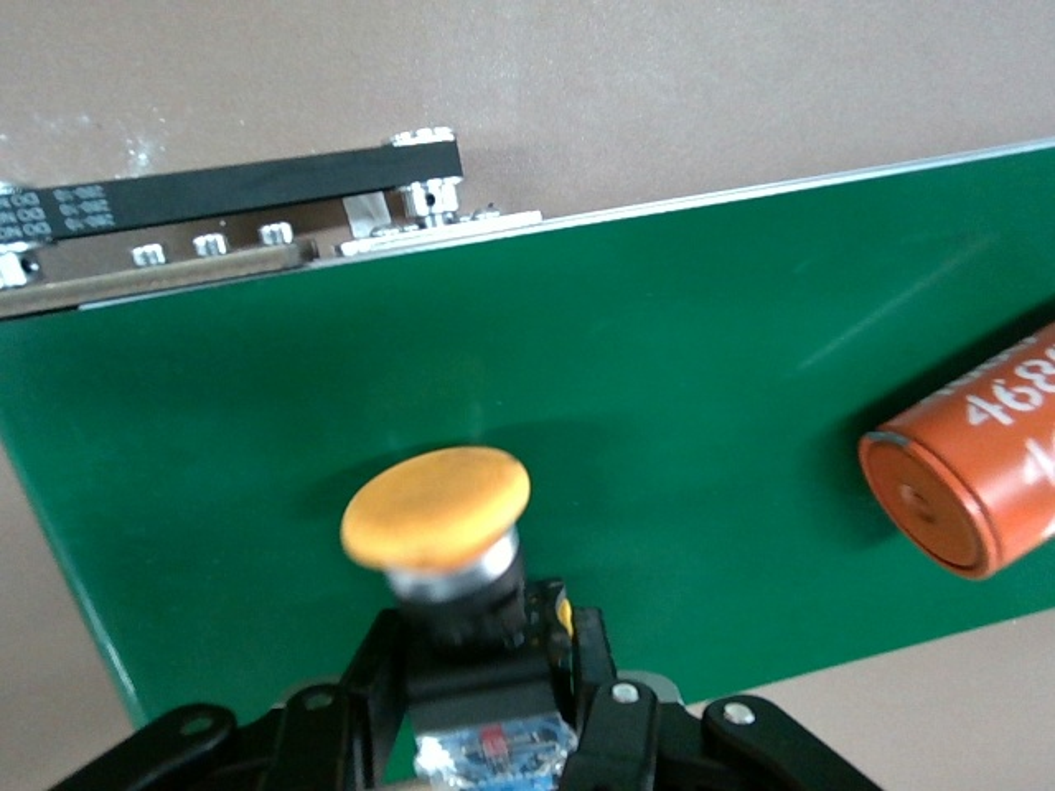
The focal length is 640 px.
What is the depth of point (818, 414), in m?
0.178
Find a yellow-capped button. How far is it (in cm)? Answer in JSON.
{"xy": [434, 511], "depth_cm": 13.6}
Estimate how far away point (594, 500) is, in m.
0.173
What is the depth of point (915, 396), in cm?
18.2
